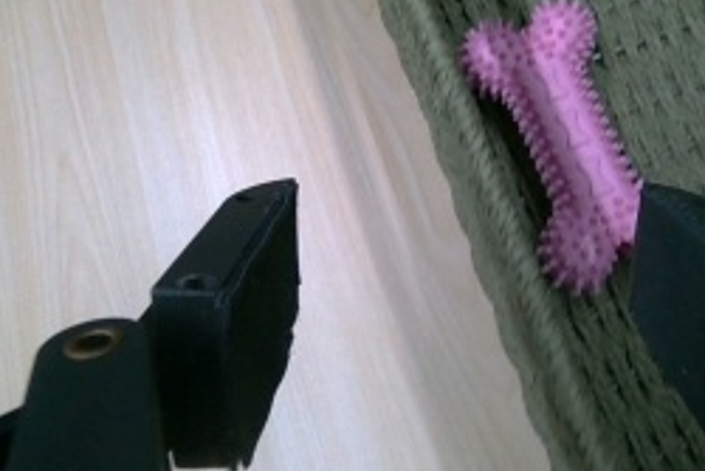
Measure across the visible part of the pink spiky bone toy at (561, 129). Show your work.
Physical size ≈ 10.1 cm
Edge pixels: (524, 27), (611, 265)
Size in pixels = √((611 - 524)² + (265 - 27)²) = 253 px
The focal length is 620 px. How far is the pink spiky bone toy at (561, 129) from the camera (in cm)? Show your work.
Depth = focal length × physical size / size in pixels = 620 × 10.1 / 253 = 24.8 cm
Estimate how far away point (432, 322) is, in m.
0.256
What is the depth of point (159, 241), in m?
0.283
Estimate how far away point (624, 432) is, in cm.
23.3
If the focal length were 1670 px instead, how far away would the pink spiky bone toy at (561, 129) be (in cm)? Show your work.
Depth = focal length × physical size / size in pixels = 1670 × 10.1 / 253 = 66.7 cm
